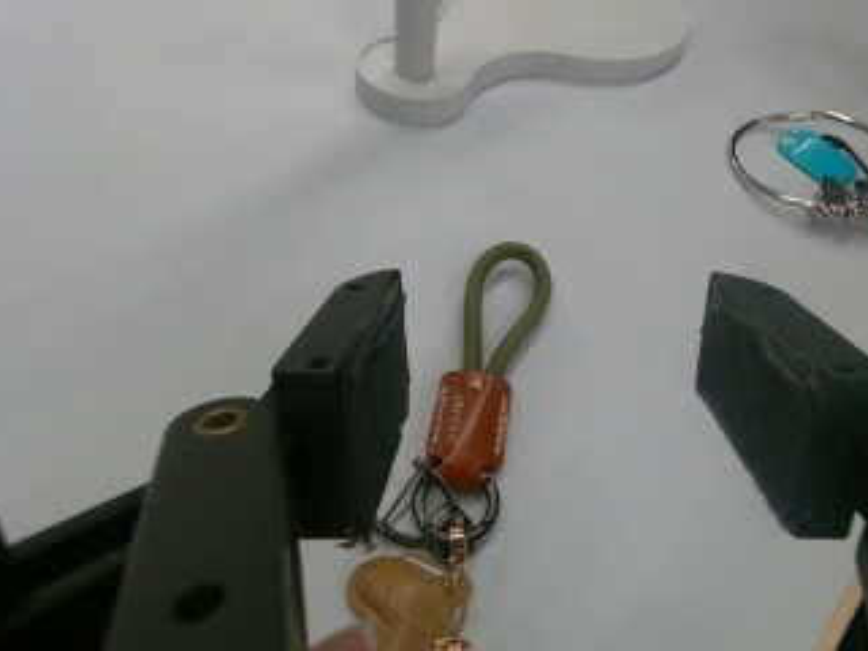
When rendering a z-buffer whose values increase with distance from the camera, which has the smaller value, the keychain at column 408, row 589 or the teal tag at column 820, row 158? Format: JSON
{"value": "the keychain"}
If the camera's near clipping plane were pushed steadily outward, which of the keychain or the teal tag at column 820, row 158 would get clipped first? Format: JSON
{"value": "the keychain"}
Which way, right or left, would the teal tag at column 820, row 158 travel in the picture if someone kicked it straight away from the keychain? Format: JSON
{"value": "right"}
If y coordinates were measured upward from the bottom edge of the photo, which of the teal tag at column 820, row 158 or the keychain would have the smaller y? Format: JSON
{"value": "the keychain"}
Swinging the camera to the right, is the teal tag at column 820, row 158 lost from view later or earlier than the middle of the current shot? Format: JSON
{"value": "later"}
If the screen darkens row by row starting at the top, which of the keychain or the small brown tag at column 473, row 408 goes dark first? Format: JSON
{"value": "the small brown tag"}
